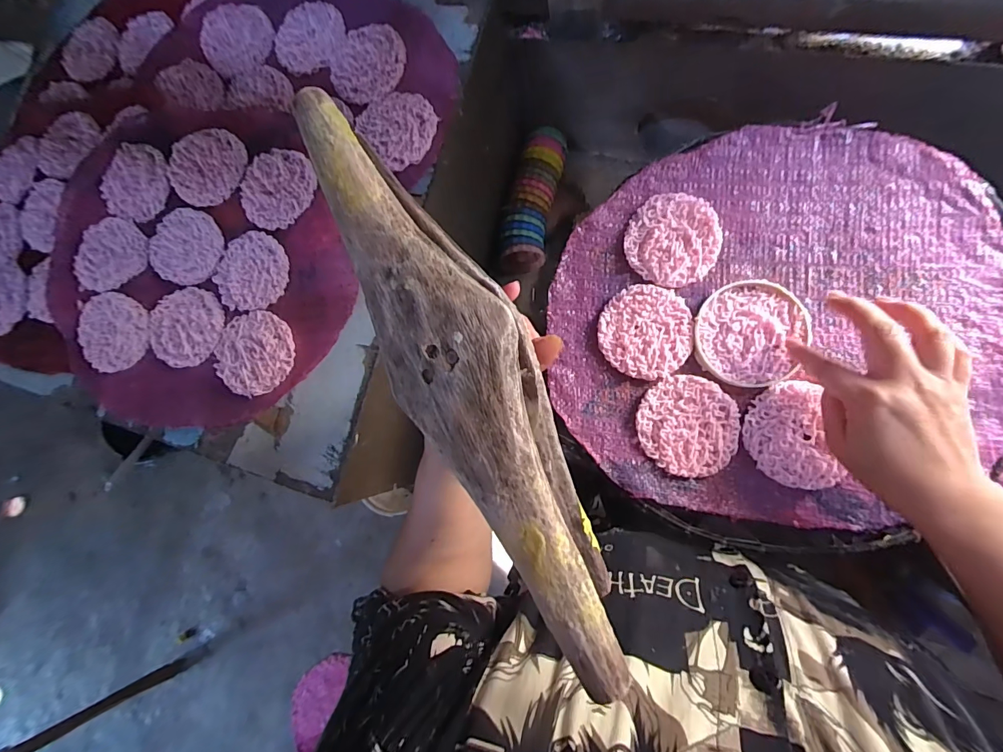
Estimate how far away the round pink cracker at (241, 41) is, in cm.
46.0
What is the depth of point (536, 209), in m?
0.567
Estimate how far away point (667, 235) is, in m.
0.371
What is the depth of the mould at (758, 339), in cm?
35.6
